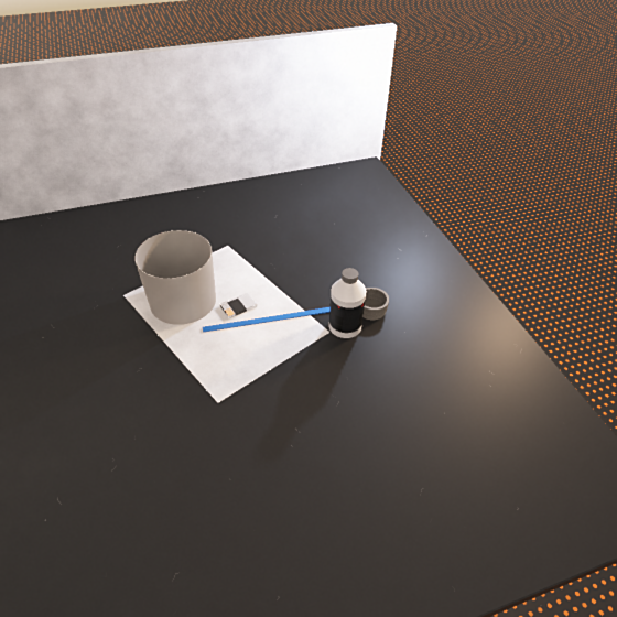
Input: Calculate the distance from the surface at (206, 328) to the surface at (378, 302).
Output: 35.8 cm
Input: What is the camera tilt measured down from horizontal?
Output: 45°
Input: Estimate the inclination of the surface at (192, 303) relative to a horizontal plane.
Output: 88°
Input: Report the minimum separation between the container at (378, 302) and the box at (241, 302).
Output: 20.4 cm
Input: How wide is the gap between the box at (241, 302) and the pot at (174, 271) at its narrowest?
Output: 1.1 cm
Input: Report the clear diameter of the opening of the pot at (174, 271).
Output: 14.3 cm
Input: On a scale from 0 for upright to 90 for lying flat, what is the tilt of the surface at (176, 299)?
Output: 2°
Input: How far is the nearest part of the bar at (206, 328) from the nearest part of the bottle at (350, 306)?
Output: 1.3 cm
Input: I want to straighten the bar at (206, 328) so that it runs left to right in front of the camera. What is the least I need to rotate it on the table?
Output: 13°
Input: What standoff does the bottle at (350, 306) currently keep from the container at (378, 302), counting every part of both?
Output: 0.8 cm
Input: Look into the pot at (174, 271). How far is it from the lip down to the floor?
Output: 11.9 cm
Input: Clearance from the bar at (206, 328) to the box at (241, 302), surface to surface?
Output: 1.3 cm
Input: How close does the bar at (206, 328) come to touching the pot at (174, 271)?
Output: 2.3 cm
